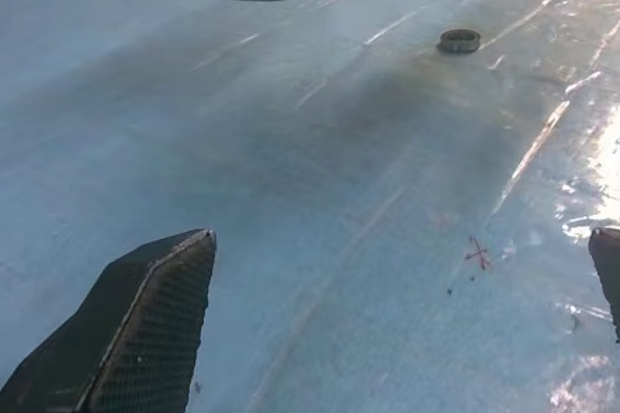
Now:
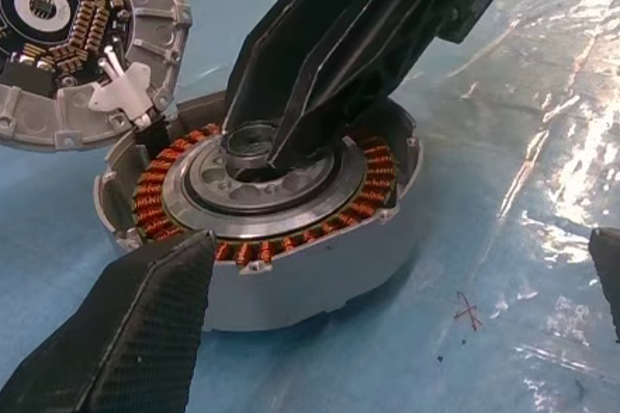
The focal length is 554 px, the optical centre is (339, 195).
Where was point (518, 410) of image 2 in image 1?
[518, 336]
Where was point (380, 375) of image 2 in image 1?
[394, 302]
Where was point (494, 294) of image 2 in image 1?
[504, 240]
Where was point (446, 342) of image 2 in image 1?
[456, 278]
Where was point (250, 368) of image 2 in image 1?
[278, 292]
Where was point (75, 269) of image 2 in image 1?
[123, 205]
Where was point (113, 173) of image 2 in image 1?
moved
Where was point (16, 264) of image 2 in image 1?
[71, 200]
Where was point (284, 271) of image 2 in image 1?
moved
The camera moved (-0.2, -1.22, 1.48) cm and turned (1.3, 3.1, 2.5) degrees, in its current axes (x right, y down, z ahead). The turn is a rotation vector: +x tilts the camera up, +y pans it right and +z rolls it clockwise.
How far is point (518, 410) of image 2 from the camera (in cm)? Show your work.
Same point in image 1: (518, 336)
Lens distortion: small
Without the rotation = (518, 336) rotated by (-1.3, -3.1, -2.5) degrees = (493, 340)
Parallax in y = 340 − 410 = -70 px
Pixels from centre = 340 − 195 = 145 px
Depth = (focal length × move down − pixels from centre × move ahead) ÷ parallax = (554 × (-1.22) − 145 × 1.48) ÷ (-70) = (-675.88 − 214.6) ÷ (-70) = -890.48 ÷ (-70) = 12.7 cm
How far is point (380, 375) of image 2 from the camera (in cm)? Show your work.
Same point in image 1: (394, 302)
Lens distortion: small
Without the rotation = (394, 302) rotated by (-1.3, -3.1, -2.5) degrees = (369, 313)
Parallax in y = 313 − 375 = -62 px
Pixels from centre = 313 − 195 = 118 px
Depth = (focal length × move down − pixels from centre × move ahead) ÷ parallax = (554 × (-1.22) − 118 × 1.48) ÷ (-62) = (-675.88 − 174.64) ÷ (-62) = -850.52 ÷ (-62) = 13.7 cm
